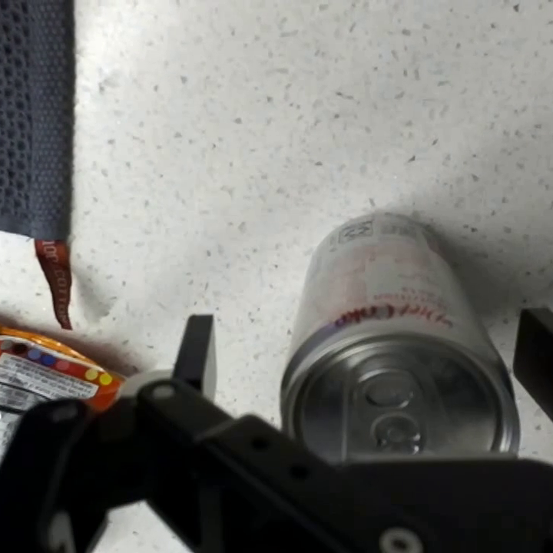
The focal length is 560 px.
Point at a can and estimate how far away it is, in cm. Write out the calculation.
Location: (391, 330)
Opposite edges: (291, 340), (486, 331)
Span in pixels = √((486 − 291)² + (340 − 331)²) = 195 px
True span ≈ 4.6 cm
Depth = focal length × true span / span in pixels = 560 × 4.6 / 195 = 13.2 cm
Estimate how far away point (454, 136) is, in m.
0.20
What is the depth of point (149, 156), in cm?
21.7
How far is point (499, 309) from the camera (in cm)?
21.6
